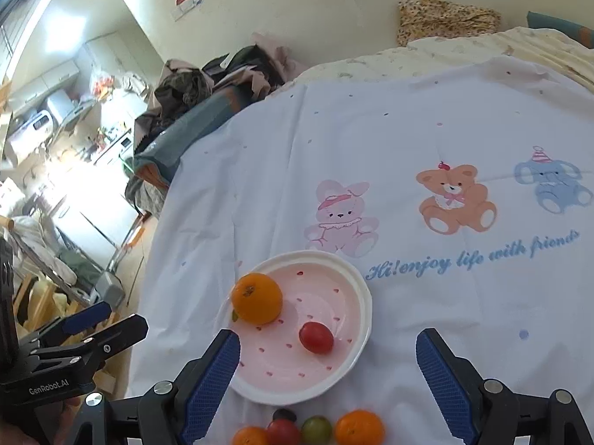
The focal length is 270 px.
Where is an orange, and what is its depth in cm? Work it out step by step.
Location: (256, 298)
Endpoints: (231, 291), (282, 308)
Size in pixels = sqrt((282 - 231)^2 + (308 - 291)^2) = 54 px
Actual size ≈ 6.6 cm
Distance from the camera = focal length * actual size / size in pixels = 270 * 6.6 / 54 = 33.0 cm
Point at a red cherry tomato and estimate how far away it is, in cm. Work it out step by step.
Location: (315, 337)
Endpoints: (300, 329), (333, 346)
Size in pixels = sqrt((333 - 300)^2 + (346 - 329)^2) = 37 px
Actual size ≈ 3.9 cm
Distance from the camera = focal length * actual size / size in pixels = 270 * 3.9 / 37 = 28.5 cm
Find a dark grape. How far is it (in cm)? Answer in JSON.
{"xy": [284, 414], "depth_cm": 24.1}
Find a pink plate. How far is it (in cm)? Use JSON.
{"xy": [360, 294], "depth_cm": 29.5}
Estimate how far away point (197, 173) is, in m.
0.51
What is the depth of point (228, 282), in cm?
38.4
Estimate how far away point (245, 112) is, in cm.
69.3
